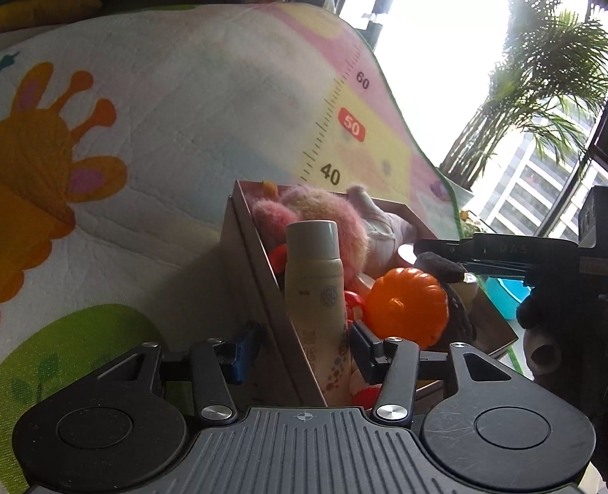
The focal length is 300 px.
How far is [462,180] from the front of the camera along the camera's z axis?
5.093ft

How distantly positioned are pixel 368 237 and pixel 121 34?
0.338 meters

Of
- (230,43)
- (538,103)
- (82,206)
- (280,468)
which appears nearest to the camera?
(280,468)

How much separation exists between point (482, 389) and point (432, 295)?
0.118m

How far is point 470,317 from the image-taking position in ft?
0.759

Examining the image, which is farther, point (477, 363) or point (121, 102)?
point (121, 102)

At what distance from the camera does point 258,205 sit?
199 mm

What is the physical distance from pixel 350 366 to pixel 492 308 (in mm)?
157

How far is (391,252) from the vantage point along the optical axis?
259mm

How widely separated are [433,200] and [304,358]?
0.439 metres

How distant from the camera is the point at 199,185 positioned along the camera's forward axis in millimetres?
276

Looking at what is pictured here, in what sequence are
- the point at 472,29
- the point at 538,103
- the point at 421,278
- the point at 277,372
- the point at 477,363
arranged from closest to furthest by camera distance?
the point at 477,363 < the point at 277,372 < the point at 421,278 < the point at 538,103 < the point at 472,29

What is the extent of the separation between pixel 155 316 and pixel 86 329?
0.174ft

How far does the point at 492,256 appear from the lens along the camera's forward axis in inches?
7.49

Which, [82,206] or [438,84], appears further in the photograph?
[438,84]

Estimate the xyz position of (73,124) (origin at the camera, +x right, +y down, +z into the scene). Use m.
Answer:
(-0.214, -0.116, 0.197)

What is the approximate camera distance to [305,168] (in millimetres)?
345

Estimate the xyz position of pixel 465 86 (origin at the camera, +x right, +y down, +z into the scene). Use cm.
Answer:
(122.7, -123.5, 178.1)

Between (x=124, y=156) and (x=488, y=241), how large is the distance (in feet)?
1.048

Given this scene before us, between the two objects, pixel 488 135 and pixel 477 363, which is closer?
pixel 477 363

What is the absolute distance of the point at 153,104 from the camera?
0.237m

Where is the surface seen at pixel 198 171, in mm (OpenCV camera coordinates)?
(-104, -75, 274)

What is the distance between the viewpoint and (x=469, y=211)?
1860 mm
